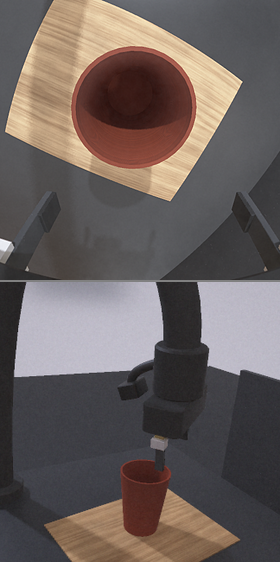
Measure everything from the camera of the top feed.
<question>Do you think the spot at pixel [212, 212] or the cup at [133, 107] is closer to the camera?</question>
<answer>The cup at [133, 107]</answer>
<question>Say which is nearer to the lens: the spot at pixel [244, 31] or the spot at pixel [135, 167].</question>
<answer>The spot at pixel [135, 167]</answer>
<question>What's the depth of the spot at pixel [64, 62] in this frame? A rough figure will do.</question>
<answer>20 cm</answer>
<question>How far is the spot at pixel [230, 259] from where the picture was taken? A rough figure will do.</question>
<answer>48 cm</answer>
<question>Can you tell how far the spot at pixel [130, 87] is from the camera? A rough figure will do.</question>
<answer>22 cm</answer>
